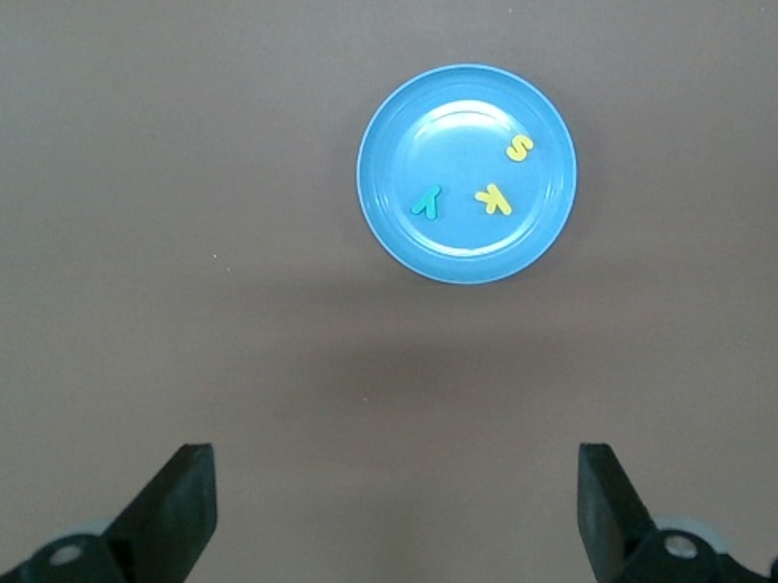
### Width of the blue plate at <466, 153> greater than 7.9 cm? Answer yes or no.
yes

